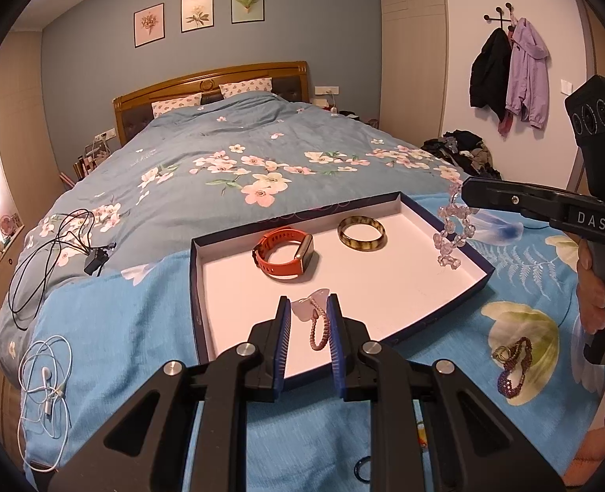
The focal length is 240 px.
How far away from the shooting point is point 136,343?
18.2cm

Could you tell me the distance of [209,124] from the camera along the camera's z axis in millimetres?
1249

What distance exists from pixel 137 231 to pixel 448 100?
216.0 cm

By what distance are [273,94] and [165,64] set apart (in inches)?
42.05

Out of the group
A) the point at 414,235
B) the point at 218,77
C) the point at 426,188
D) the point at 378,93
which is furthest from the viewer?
the point at 378,93

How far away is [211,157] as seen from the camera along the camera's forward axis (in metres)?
0.71

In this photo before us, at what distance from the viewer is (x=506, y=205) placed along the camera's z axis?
0.12 meters

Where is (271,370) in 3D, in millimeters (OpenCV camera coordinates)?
(-10, 41, 73)

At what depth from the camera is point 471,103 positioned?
3.864ft

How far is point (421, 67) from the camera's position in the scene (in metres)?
1.51

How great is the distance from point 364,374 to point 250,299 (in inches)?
7.06

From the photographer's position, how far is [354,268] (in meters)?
0.26

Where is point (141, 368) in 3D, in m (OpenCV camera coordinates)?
(-0.148, 0.113, 0.165)

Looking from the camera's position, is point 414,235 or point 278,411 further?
point 414,235

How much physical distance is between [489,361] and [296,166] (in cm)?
66.2

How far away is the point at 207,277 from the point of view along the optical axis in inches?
10.19

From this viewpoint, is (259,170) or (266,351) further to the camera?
(259,170)

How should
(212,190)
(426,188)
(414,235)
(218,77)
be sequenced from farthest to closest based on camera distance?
(218,77) → (426,188) → (212,190) → (414,235)

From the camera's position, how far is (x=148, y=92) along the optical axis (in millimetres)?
1468

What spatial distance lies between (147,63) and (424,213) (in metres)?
2.41

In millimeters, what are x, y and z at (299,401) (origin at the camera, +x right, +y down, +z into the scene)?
(-3, 118, 157)

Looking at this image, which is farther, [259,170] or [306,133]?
[306,133]

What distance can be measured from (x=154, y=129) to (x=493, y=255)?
1.92m
